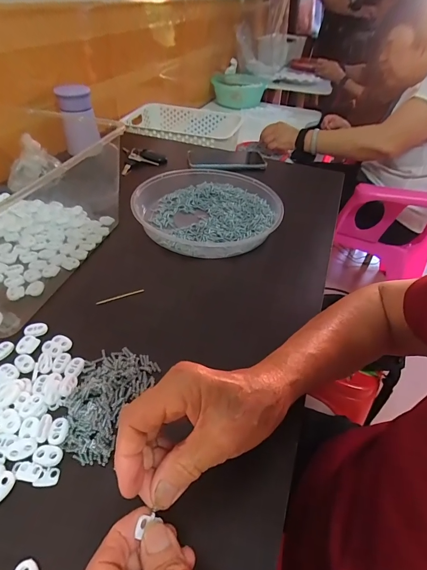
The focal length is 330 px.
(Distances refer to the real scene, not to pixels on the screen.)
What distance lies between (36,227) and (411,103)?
975mm

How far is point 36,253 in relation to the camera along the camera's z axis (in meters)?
0.449

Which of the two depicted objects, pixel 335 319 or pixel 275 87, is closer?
pixel 335 319

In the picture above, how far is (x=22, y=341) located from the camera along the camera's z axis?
341 millimetres

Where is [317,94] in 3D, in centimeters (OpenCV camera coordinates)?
(50.2, -92.1, 158.4)

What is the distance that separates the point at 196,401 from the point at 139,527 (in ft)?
0.257

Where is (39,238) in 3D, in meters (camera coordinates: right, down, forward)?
(-0.251, -0.067, 0.472)

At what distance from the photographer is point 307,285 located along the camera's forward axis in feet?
1.516

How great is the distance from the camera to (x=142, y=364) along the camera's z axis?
0.332m

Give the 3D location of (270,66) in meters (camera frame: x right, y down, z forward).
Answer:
(0.327, -1.253, 1.876)

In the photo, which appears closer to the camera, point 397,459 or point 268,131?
point 397,459

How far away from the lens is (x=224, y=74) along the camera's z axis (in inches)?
61.79

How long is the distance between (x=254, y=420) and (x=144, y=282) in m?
0.259

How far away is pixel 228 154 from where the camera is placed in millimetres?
766

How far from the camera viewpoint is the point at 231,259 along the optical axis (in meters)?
0.469

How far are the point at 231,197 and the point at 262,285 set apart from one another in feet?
0.646

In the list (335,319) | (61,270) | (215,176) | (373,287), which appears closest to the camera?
(335,319)

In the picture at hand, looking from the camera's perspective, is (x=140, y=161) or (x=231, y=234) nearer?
(x=231, y=234)

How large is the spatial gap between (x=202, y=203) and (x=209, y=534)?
46.3 centimetres

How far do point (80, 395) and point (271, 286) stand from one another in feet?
0.912

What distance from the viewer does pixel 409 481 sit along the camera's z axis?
22.7 centimetres

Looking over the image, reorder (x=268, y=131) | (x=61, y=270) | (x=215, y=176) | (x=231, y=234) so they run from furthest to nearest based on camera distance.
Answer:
(x=268, y=131) > (x=215, y=176) > (x=231, y=234) > (x=61, y=270)

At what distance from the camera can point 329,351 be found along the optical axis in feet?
0.903
